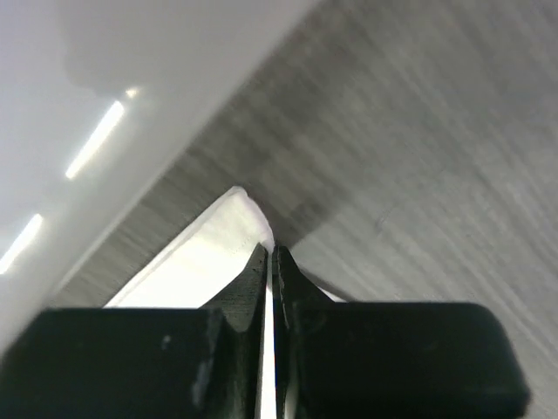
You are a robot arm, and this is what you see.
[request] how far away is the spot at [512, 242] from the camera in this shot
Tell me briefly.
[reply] Roughly 14.9 cm.
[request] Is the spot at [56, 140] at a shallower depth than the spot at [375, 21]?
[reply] no
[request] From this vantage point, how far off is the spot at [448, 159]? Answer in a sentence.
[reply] The depth is 13.2 cm.
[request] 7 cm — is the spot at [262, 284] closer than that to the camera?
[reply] no
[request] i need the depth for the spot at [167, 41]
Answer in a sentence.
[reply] It's 11.5 cm away.
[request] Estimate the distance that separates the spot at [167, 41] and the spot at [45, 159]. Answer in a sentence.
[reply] They're about 7.0 cm apart.
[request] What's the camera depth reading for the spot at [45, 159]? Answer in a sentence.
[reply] The spot at [45, 159] sits about 13.6 cm away.
